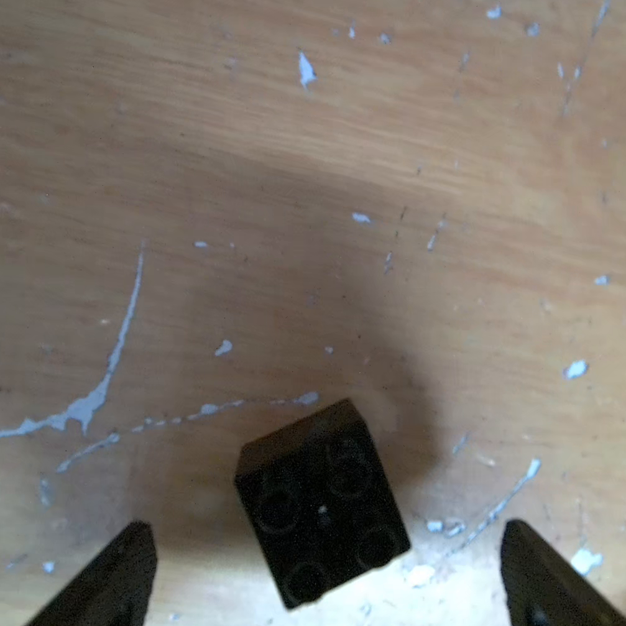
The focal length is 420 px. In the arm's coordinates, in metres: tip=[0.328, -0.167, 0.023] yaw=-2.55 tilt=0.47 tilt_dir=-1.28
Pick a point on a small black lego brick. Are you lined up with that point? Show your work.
Small black lego brick: at (321, 502)
Going straight down, the gripper lands at: (317, 541)
Error right in the image ≈ 0.001 m
Error up in the image ≈ 0.010 m
Image right, in the arm's axes = (cos(yaw), sin(yaw)) = (cos(-2.55), sin(-2.55)) = (-0.830, -0.558)
Image up, in the arm's axes = (-sin(yaw), cos(yaw)) = (0.558, -0.830)
Move = error right × image right + error up × image up = 0.001 × (-0.830, -0.558) + 0.010 × (0.558, -0.830) = (0.005, -0.009) m
Goal = tip + move = (0.328, -0.167) + (0.005, -0.009) = (0.333, -0.176) m
Distance to move = √(0.005² + (-0.009)²) = 0.010 m
Lined up (within 0.02 m)? 0.010 < 0.02, so yes
